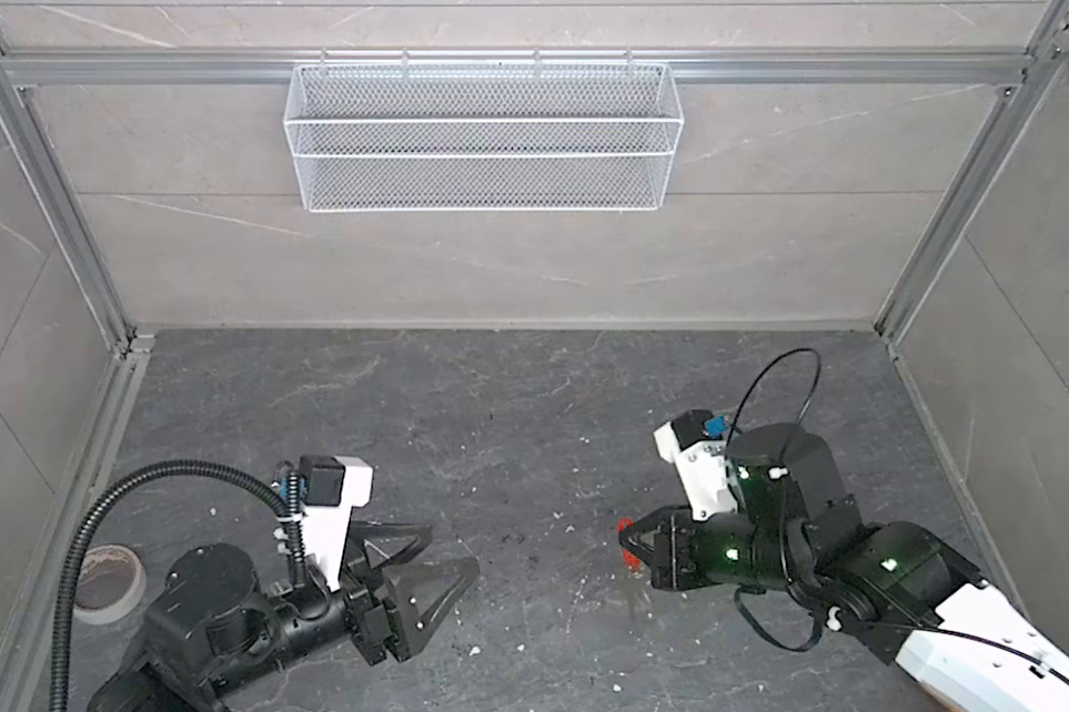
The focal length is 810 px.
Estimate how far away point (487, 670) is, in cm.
89.9
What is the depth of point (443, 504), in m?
1.029
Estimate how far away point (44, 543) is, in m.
1.057
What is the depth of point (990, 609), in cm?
50.1
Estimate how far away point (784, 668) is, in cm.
90.0
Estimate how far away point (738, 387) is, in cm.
117.7
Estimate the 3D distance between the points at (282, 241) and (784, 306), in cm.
73.8
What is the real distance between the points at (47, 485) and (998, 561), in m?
1.246
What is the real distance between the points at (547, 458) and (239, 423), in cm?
42.7
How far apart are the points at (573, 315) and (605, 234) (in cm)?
15.3
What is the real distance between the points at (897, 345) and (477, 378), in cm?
66.9
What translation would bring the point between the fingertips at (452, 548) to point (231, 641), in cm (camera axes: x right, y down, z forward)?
-13.9, 3.6, -12.7
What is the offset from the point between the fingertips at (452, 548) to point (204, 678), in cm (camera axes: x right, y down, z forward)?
-15.4, 5.8, -13.3
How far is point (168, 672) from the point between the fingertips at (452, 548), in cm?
22.4
